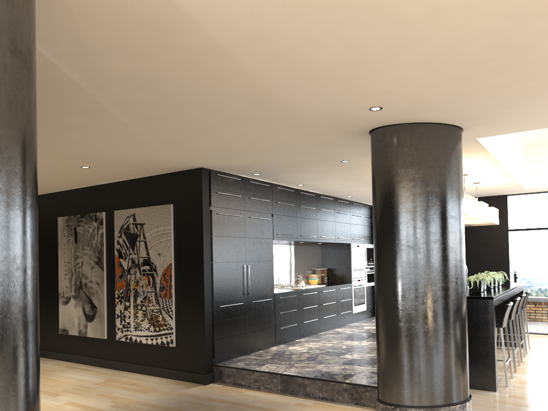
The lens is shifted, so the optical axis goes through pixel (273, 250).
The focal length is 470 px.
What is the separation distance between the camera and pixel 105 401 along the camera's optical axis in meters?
5.28

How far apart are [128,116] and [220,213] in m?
2.47

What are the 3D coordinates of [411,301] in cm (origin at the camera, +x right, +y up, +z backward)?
(122, -45, -419)

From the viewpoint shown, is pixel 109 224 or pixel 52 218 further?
pixel 52 218

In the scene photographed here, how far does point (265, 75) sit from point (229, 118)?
3.11 feet

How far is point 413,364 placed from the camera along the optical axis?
4.18 metres

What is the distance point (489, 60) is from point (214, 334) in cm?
439

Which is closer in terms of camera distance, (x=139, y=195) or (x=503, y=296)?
(x=503, y=296)

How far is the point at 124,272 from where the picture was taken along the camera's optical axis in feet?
22.0

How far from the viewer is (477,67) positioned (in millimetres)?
3008

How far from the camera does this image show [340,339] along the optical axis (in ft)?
25.5

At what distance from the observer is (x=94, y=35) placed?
247cm

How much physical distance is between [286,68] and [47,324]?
6635mm

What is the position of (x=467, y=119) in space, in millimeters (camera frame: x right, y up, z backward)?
(1703, 1152, -4147)

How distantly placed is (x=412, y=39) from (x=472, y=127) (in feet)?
6.95

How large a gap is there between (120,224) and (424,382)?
4.66 m

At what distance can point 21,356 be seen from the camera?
136 centimetres

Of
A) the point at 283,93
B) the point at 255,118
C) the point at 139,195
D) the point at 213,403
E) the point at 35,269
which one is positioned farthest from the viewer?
the point at 139,195

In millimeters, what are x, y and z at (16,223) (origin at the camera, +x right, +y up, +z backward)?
(-736, 78, -1353)

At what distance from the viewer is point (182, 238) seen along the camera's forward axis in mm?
6145

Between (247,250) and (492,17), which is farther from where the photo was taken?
(247,250)

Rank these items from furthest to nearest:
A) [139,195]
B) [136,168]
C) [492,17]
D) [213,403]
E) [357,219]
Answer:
[357,219] → [139,195] → [136,168] → [213,403] → [492,17]

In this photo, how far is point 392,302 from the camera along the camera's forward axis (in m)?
4.25
